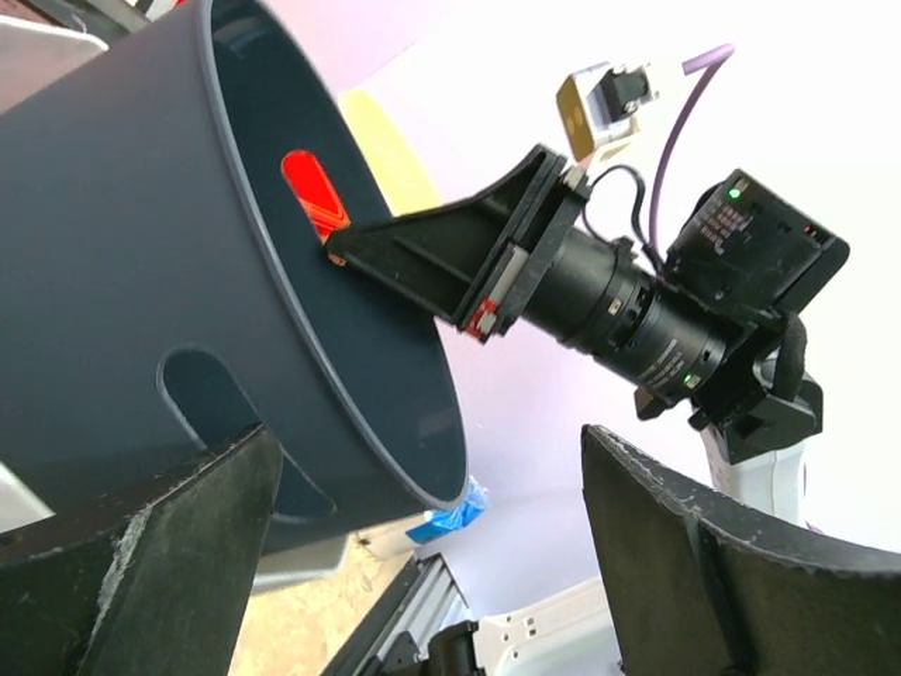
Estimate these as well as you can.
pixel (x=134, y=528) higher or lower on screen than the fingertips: Lower.
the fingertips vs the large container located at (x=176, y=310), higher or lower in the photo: Lower.
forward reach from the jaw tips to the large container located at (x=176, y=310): 13 mm.
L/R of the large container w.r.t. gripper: Left.
